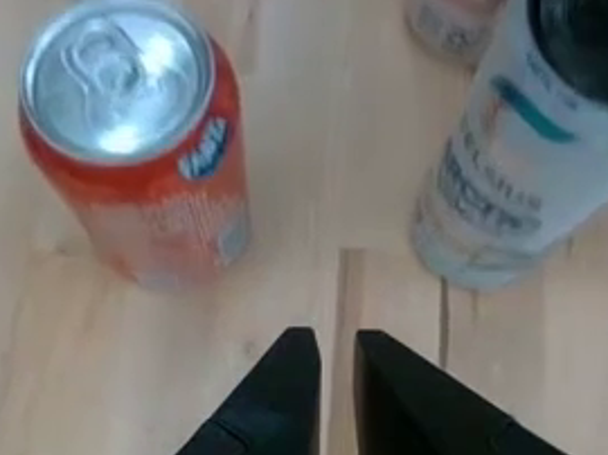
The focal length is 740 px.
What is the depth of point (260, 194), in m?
0.321
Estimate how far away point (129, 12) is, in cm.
20.9
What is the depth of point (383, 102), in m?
0.335
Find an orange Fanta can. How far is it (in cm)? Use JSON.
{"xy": [133, 138], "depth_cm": 19.9}
